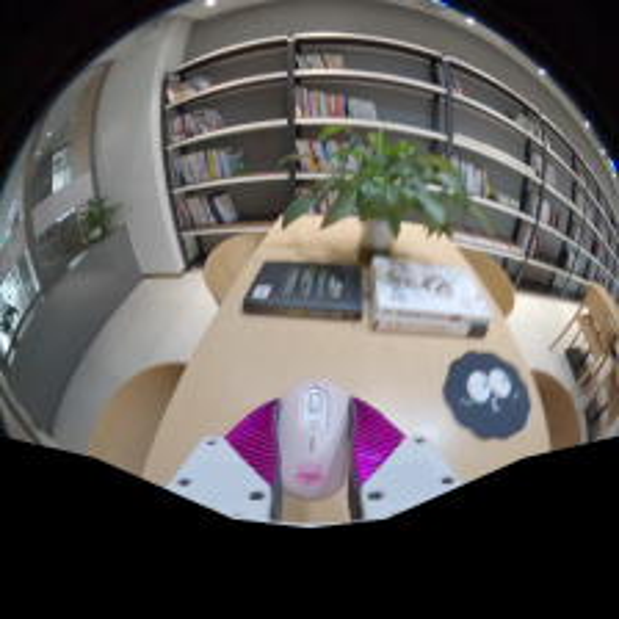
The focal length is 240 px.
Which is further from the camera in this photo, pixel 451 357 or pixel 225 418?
pixel 451 357

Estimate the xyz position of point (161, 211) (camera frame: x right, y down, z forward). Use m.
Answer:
(-1.297, -0.851, 1.693)

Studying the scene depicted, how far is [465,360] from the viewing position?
1.267 ft

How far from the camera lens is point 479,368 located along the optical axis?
1.205 ft

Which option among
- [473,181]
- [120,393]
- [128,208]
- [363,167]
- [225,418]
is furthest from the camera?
[128,208]

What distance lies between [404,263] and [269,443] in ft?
1.812

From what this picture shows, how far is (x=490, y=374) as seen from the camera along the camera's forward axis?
0.354m

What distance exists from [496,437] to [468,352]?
192mm

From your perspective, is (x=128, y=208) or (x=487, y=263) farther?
(x=128, y=208)

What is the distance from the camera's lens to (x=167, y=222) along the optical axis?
179.1 centimetres

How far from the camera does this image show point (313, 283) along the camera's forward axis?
53.4cm

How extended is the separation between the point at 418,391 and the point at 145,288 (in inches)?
100.44

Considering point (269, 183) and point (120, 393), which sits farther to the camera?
point (269, 183)

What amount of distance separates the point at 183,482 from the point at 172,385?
1.505 ft

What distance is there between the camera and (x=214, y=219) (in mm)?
1949

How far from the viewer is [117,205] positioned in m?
1.608

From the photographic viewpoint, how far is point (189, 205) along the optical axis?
6.116 ft

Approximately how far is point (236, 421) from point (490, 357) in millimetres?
487

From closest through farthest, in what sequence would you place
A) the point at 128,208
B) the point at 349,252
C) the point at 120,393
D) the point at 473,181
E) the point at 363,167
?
the point at 120,393 → the point at 363,167 → the point at 349,252 → the point at 473,181 → the point at 128,208

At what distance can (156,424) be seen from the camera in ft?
1.331

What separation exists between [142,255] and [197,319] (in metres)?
1.147

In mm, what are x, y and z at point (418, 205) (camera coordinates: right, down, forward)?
(219, -208, 422)

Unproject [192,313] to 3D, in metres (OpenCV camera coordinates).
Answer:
(-0.918, 0.038, 1.728)
